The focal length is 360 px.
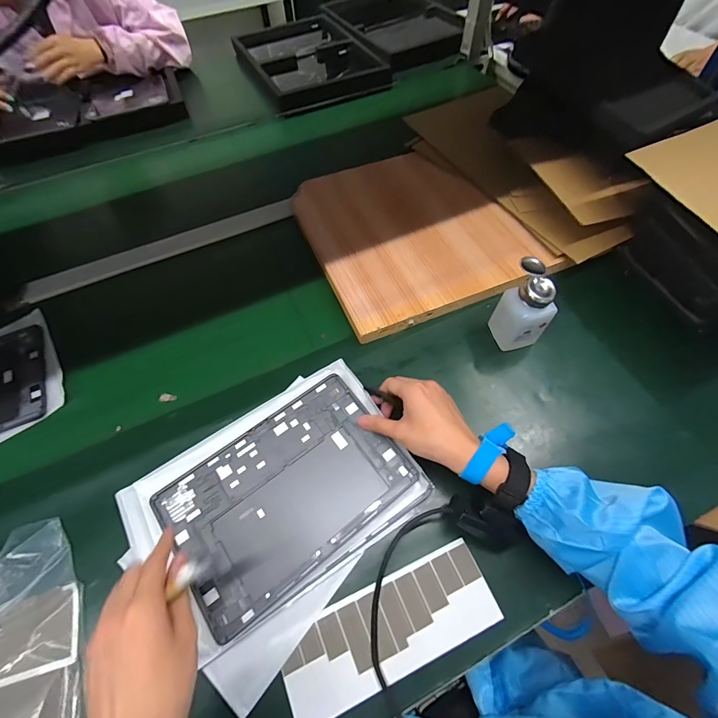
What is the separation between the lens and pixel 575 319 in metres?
0.541

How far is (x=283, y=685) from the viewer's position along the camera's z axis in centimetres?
34.7

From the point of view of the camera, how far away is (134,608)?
0.265 meters

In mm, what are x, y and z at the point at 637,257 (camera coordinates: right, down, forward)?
(440, -160, 574)

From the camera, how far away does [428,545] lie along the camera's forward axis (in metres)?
0.405

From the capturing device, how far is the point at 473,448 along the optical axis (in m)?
0.377

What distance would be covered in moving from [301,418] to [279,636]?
0.221 meters

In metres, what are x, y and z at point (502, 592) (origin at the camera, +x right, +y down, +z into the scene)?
(0.150, 0.244, 0.380)

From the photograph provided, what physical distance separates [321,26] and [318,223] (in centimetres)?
92.1

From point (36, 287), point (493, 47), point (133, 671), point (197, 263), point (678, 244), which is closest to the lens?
point (133, 671)

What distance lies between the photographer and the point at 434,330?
21.52 inches

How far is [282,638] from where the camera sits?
361 millimetres

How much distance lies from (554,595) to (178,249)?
801 mm

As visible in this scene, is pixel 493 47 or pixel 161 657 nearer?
pixel 161 657

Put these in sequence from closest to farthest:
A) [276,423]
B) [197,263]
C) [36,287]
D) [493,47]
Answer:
[276,423], [36,287], [197,263], [493,47]

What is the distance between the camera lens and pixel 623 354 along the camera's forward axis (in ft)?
1.714

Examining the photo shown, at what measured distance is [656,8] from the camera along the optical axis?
0.719 metres

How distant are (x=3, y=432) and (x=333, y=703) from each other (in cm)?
51.2

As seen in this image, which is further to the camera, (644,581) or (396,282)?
(396,282)

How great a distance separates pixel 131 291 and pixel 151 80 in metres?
0.660

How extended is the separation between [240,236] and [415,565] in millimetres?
672

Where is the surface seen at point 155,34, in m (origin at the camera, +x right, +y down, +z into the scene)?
(-0.498, -0.796, 0.892)
